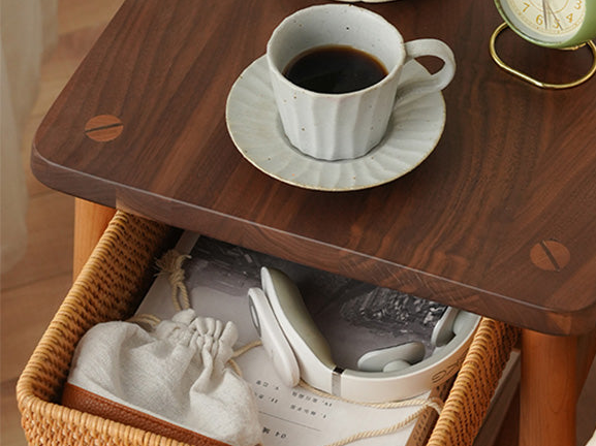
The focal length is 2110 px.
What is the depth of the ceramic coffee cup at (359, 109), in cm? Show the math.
Edge pixels: (269, 72), (455, 72)
Real span ≈ 12.6 cm
Span in pixels = 455 - 269 = 186 px
Depth = focal length * real span / span in pixels = 2110 * 12.6 / 186 = 142.9 cm
